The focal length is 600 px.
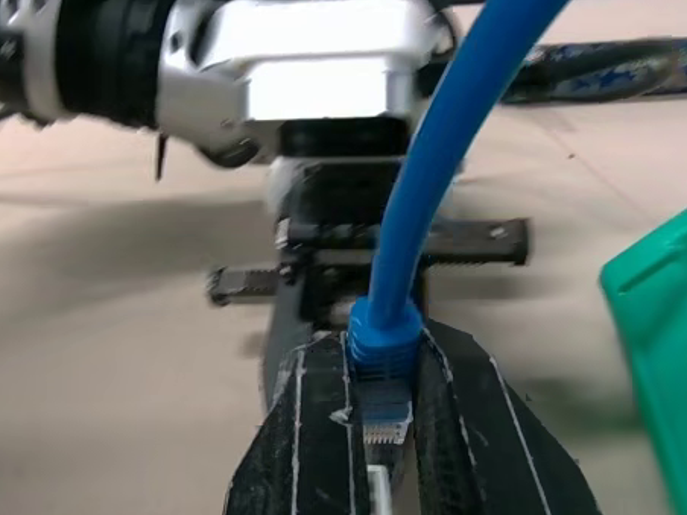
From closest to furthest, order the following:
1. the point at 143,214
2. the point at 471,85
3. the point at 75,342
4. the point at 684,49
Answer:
1. the point at 471,85
2. the point at 75,342
3. the point at 143,214
4. the point at 684,49

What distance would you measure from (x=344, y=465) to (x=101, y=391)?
163 millimetres

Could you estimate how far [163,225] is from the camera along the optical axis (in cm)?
28.9

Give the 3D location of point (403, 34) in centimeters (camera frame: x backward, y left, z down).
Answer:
(-15.2, -1.5, -5.6)

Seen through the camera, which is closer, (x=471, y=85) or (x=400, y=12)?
(x=471, y=85)

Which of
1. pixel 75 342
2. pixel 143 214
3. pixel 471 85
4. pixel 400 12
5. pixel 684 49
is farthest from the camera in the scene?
pixel 684 49

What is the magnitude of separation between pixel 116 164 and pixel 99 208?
0.162 ft

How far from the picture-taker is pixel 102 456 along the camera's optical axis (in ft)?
0.587

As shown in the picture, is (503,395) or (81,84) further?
(81,84)

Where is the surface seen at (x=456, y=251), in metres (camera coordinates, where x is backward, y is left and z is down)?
(-0.195, -0.036, -0.002)

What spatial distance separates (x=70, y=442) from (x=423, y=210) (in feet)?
0.527

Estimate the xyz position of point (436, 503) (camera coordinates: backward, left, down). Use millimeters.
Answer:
(-70, -11, 29)

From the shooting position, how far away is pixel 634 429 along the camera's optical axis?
0.190 meters

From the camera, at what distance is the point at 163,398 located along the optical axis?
19.8 centimetres

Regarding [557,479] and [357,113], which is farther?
[357,113]

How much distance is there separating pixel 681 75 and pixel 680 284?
28.2 cm

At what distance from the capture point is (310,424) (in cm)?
6.9

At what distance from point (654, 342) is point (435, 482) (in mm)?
144

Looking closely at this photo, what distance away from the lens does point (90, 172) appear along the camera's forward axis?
13.39 inches

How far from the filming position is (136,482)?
0.563 feet

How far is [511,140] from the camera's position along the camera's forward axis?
370 mm

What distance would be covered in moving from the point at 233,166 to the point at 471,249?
4.84 inches

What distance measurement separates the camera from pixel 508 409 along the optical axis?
0.071 meters
